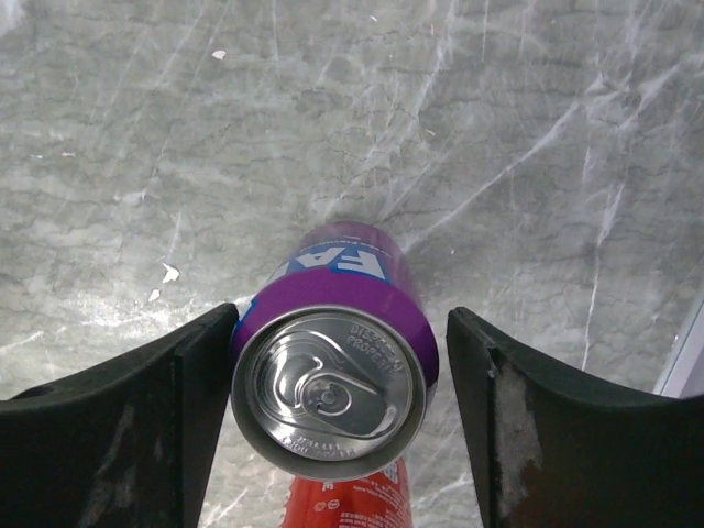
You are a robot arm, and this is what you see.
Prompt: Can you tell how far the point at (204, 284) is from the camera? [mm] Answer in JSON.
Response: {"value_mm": 234}

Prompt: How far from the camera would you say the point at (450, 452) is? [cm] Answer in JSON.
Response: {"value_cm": 25.1}

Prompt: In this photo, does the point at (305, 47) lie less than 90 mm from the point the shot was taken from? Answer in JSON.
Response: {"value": false}

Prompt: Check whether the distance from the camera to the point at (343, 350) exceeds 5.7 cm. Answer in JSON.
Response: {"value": true}

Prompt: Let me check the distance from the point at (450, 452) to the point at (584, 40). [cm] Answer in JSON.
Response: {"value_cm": 22.7}

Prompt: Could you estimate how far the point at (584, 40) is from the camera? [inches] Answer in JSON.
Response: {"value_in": 7.8}

